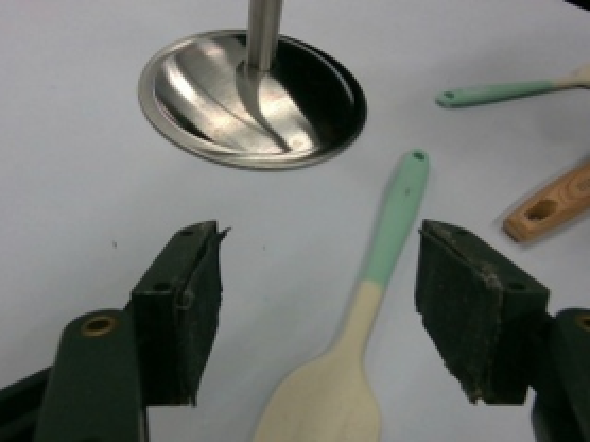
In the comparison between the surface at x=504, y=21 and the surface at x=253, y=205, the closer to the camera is the surface at x=253, y=205.
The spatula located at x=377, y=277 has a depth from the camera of 184 millimetres.
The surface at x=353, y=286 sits 180 millimetres from the camera.
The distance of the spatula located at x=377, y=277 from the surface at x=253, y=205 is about 69 millimetres.
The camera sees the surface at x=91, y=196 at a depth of 184 millimetres.
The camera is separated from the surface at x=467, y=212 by 224 millimetres.
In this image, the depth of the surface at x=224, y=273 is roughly 172 millimetres.
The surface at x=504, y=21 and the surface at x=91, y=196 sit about 426 millimetres from each other.
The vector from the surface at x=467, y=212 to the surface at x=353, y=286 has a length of 89 millimetres.
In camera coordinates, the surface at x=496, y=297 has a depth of 70 millimetres.
